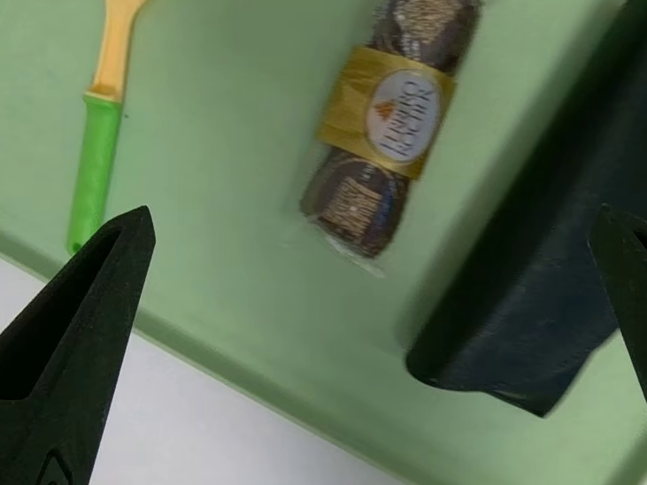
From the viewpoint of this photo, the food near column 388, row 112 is 9 inches away.
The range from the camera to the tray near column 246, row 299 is 11 inches.
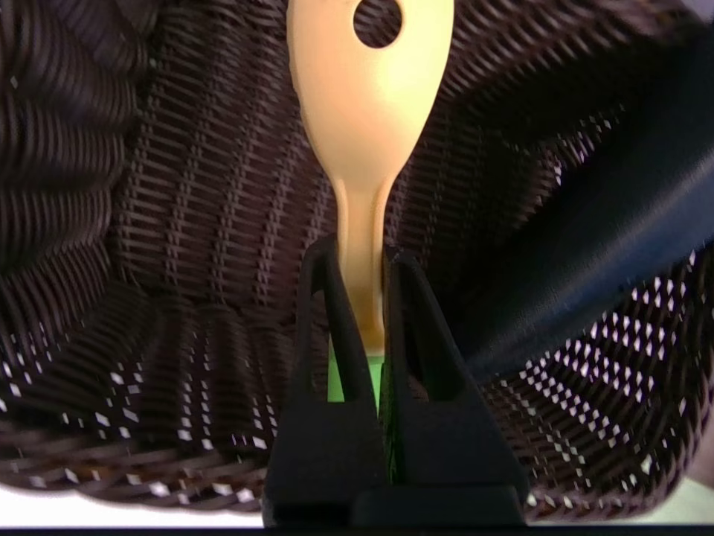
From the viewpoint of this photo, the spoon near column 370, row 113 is 4 inches away.
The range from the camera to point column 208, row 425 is 5 inches.
